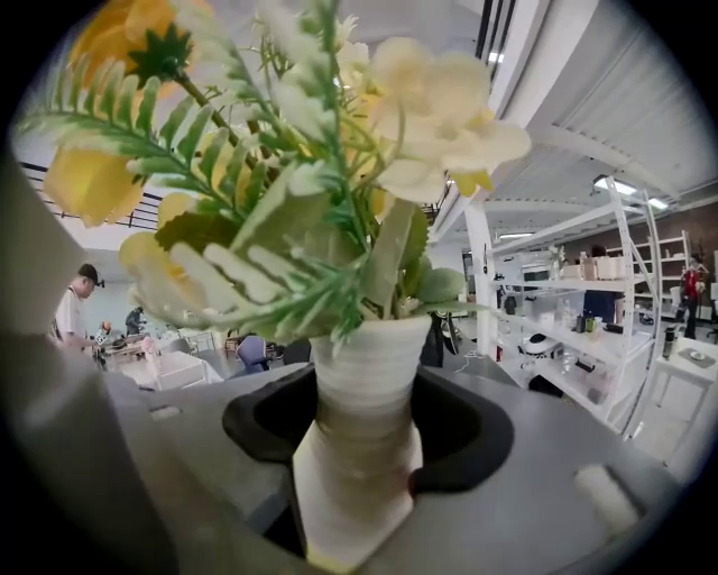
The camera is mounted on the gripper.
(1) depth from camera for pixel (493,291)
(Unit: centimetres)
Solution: 217.0 cm.
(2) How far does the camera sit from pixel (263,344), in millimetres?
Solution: 1672 mm.
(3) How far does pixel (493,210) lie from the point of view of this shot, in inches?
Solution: 103.0 in.
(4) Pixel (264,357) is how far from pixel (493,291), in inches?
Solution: 122.4 in.
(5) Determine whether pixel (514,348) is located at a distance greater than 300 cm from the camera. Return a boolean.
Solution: False
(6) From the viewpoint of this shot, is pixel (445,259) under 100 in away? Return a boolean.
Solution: False
